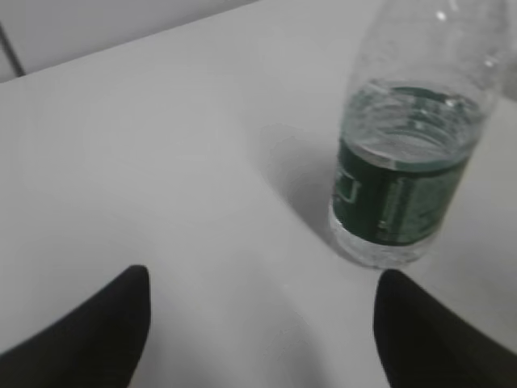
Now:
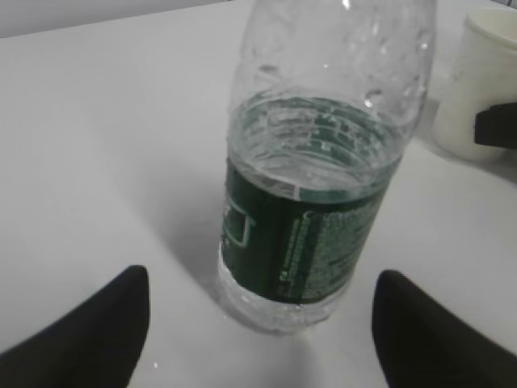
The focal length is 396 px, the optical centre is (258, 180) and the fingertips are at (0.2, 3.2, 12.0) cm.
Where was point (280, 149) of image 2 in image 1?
[382, 129]
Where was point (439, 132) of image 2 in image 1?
out of view
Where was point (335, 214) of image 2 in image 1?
[424, 179]
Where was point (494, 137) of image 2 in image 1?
out of view
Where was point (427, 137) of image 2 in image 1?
out of view
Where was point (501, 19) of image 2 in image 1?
out of view
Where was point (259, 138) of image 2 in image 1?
[365, 122]
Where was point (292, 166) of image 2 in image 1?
[390, 142]
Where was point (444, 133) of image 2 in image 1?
out of view
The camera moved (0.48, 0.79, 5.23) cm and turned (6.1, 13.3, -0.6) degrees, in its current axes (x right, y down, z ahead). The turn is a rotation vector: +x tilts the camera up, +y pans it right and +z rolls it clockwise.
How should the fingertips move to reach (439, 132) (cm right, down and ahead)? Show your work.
In image 1: out of view, so can't triangulate
Depth by eye ≈ 29.8 cm
Right of the camera = (x - centre x) × depth / focal length = (439 - 258) × 29.8 / 396 = 13.6 cm
Down from the camera = (y - centre y) × depth / focal length = (132 - 180) × 29.8 / 396 = -3.6 cm
From the fingertips = (right, down, depth) - fingertips = (13.6, -3.6, 29.8) - (0.2, 3.2, 12.0) = (13.4, -6.8, 17.8) cm
Between the fingers? no
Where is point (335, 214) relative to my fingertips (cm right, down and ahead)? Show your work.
In image 1: (424, 179)
Lens distortion: small, but the shift is too small to rely on once the turn is undone
Depth by eye ≈ 12.3 cm
Right of the camera = (x - centre x) × depth / focal length = (335 - 258) × 12.3 / 396 = 2.4 cm
Down from the camera = (y - centre y) × depth / focal length = (214 - 180) × 12.3 / 396 = 1.1 cm
From the fingertips = (right, down, depth) - fingertips = (2.4, 1.1, 12.3) - (0.2, 3.2, 12.0) = (2.2, -2.1, 0.3) cm
Between the fingers? no
